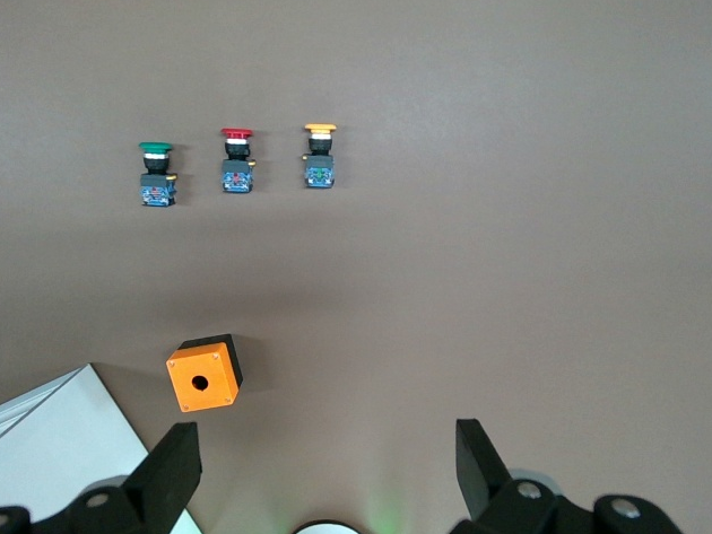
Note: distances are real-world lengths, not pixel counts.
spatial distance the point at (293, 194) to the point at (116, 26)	29 centimeters
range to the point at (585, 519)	10 centimeters
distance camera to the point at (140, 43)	53 centimeters
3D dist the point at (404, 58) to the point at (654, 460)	72 centimeters
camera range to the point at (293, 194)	58 centimeters
